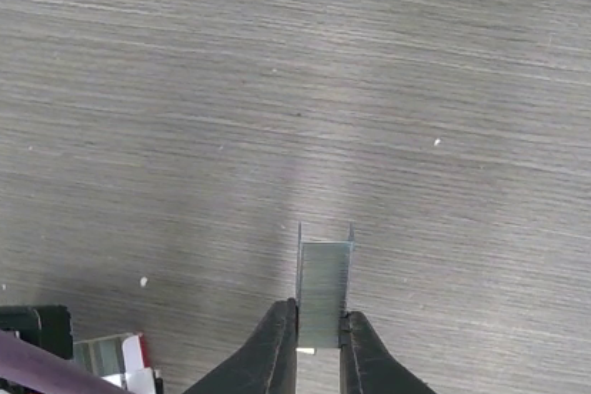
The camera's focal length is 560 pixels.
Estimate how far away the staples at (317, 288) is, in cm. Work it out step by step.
Actual span ≈ 1.3 cm
Edge pixels: (298, 287), (348, 291)
Apparent span = √((348 − 298)² + (291 − 287)²) = 50 px
Depth = focal length × actual span / apparent span = 560 × 1.3 / 50 = 14.6 cm
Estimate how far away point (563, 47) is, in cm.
28.2
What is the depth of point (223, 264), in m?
0.299
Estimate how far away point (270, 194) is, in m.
0.296
